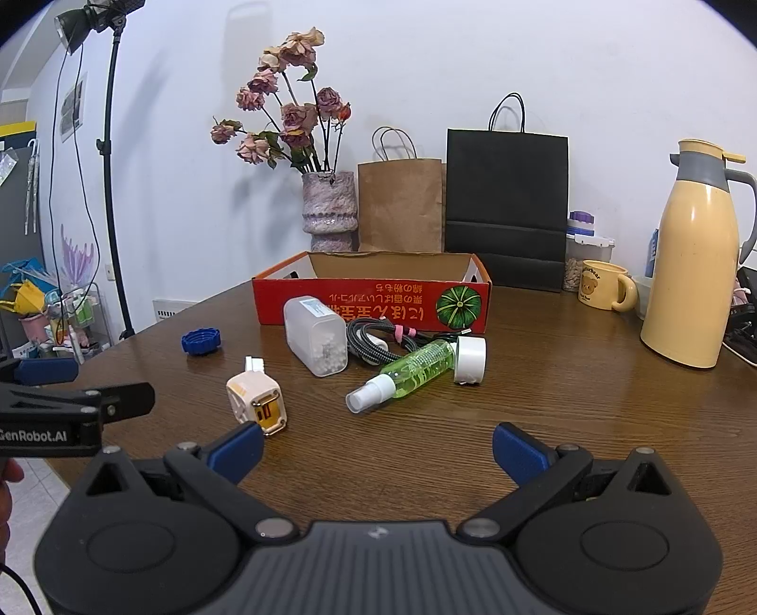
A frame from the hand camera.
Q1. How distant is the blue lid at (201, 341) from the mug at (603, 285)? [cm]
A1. 67.8 cm

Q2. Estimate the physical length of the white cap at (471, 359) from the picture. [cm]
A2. 4.7 cm

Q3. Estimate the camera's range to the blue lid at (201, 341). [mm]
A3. 424 mm

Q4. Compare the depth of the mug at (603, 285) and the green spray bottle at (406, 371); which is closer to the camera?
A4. the green spray bottle

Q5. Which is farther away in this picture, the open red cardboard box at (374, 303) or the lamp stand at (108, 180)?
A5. the lamp stand

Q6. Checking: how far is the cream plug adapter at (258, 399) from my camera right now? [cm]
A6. 26.2 cm

